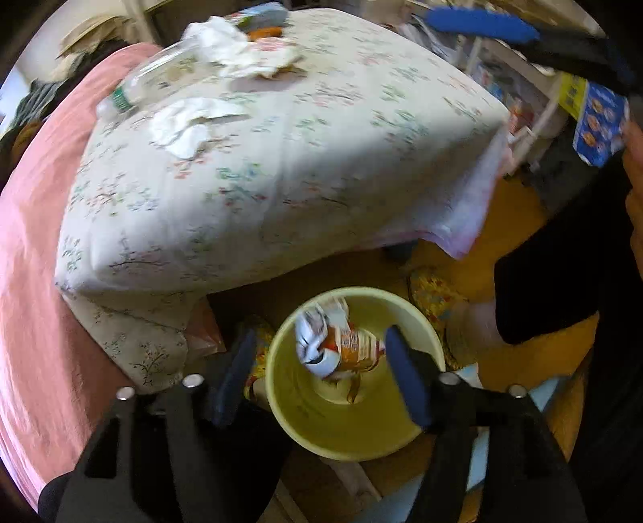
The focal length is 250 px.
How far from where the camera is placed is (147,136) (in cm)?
15.8

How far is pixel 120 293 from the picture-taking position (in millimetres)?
145

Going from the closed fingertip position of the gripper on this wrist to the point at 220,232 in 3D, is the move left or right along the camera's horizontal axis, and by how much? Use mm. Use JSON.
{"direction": "left", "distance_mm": 62}

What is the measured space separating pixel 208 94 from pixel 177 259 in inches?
6.43

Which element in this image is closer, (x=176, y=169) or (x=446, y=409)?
(x=446, y=409)

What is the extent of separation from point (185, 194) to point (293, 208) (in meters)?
0.068

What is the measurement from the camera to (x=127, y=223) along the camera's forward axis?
12.2 centimetres

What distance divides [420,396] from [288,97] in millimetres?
204

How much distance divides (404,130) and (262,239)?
0.122m

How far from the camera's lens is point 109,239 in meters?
0.120

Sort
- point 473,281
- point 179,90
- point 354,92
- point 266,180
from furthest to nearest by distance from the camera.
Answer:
point 473,281
point 179,90
point 354,92
point 266,180

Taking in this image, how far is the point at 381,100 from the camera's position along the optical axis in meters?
0.147

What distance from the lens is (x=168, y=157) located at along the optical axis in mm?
141

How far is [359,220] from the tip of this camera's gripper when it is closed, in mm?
107

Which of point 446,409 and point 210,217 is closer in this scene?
point 446,409

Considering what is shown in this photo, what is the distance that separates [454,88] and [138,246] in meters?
0.283

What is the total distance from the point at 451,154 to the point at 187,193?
0.189 meters

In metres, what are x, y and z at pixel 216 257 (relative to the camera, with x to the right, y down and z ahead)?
(-0.072, -0.009, 0.159)

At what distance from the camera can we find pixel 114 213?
127 millimetres

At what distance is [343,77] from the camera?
0.164 m

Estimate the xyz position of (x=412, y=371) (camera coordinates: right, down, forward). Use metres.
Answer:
(0.035, 0.039, 0.084)

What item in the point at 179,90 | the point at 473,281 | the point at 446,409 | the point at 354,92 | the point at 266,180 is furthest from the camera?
the point at 473,281

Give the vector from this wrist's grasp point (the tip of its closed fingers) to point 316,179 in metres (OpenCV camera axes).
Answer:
(-0.002, -0.089, 0.010)

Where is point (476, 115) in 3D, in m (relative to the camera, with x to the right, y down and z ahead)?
(0.126, -0.126, 0.143)

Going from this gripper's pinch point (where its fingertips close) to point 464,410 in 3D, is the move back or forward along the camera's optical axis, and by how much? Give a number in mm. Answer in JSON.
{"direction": "back", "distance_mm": 74}

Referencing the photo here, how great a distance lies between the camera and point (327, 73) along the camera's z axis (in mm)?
169
